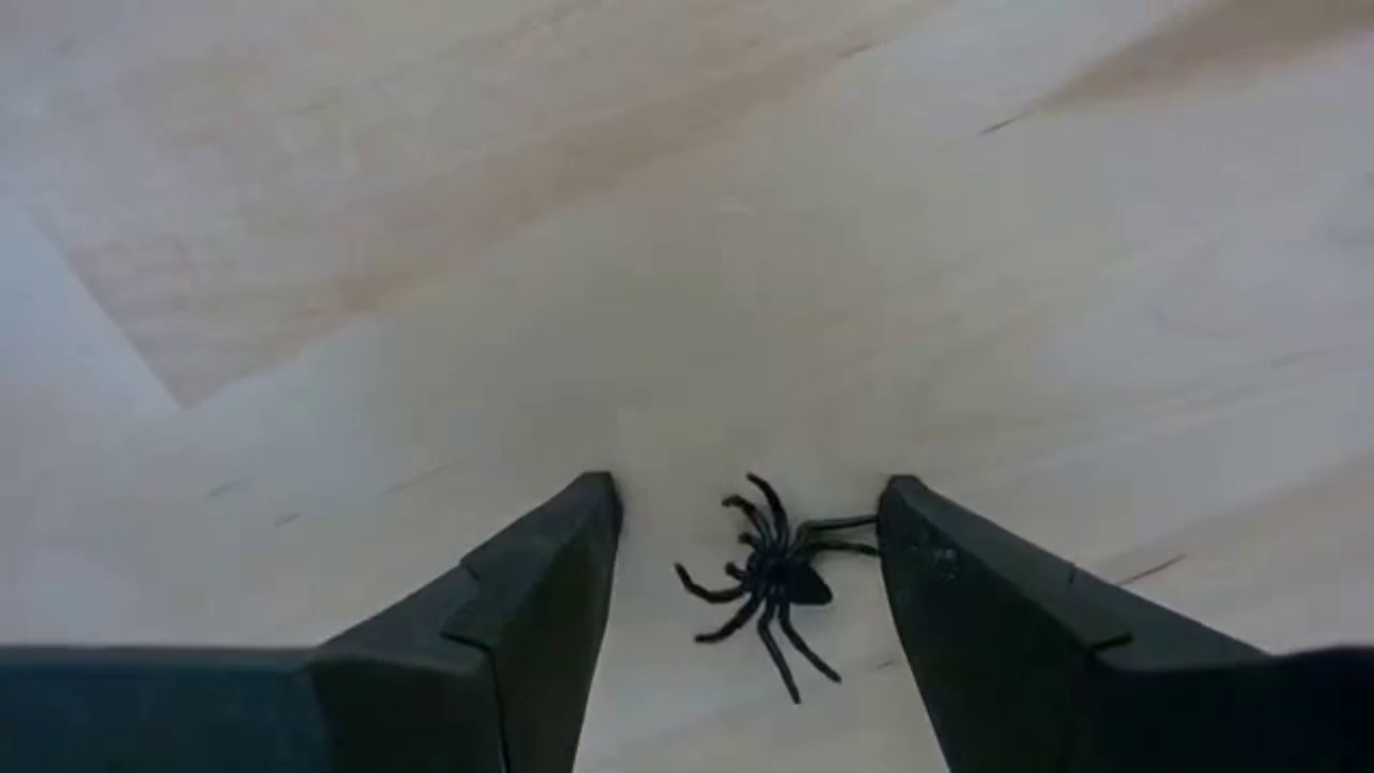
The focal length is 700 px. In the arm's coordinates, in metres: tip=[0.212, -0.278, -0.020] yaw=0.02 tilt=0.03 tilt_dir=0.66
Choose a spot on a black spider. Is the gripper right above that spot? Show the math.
Black spider: at (780, 580)
Where the gripper would land: (755, 513)
Gap right in the picture ≈ 0.003 m
Gap up in the picture ≈ -0.007 m
Picture right, in the arm's axes = (cos(yaw), sin(yaw)) = (cos(0.02), sin(0.02)) = (1.000, 0.020)
Picture up, in the arm's axes = (-sin(yaw), cos(yaw)) = (-0.020, 1.000)
Move = gap right * picture right + gap up * picture up = 0.003 * (1.000, 0.020) + (-0.007) * (-0.020, 1.000) = (0.003, -0.007) m
Goal = tip + move = (0.212, -0.278) + (0.003, -0.007) = (0.215, -0.285) m
Length of the move = sqrt(0.003^2 + (-0.007)^2) = 0.008 m
Lined up (within 0.02 m)? 0.008 < 0.02, so yes
